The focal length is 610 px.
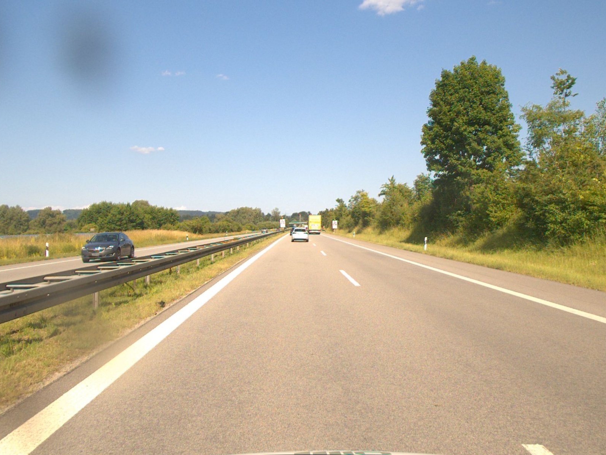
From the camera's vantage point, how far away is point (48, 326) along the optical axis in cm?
896

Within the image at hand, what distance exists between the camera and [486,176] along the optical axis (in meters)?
40.0

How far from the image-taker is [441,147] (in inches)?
1824

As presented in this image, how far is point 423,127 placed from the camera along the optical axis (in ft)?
153

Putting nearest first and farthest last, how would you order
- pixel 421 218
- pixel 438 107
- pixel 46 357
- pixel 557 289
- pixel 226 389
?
pixel 226 389 → pixel 46 357 → pixel 557 289 → pixel 438 107 → pixel 421 218

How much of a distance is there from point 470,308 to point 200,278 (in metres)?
7.88

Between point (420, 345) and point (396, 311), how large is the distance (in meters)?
3.23

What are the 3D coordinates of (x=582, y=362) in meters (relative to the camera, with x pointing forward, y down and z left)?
(7.02, 1.48, -3.22)

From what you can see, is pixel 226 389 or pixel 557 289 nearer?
pixel 226 389

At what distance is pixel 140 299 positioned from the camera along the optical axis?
12.1 metres

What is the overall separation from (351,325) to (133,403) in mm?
4684

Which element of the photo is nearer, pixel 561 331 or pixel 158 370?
pixel 158 370

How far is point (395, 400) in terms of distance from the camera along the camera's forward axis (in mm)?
5433

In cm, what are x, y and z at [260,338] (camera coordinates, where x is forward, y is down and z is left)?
(834, 144, 58)

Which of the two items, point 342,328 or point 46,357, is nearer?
point 46,357

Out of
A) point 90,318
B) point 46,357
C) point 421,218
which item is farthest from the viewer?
point 421,218

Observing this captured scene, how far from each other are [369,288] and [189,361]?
8.89 meters

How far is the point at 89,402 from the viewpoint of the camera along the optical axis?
5304mm

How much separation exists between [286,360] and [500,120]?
42.2 m

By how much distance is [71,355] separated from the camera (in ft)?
23.4

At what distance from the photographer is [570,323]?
32.2 ft

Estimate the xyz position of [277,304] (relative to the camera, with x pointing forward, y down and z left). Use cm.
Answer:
(1201, 144, 50)

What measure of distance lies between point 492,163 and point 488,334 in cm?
3849
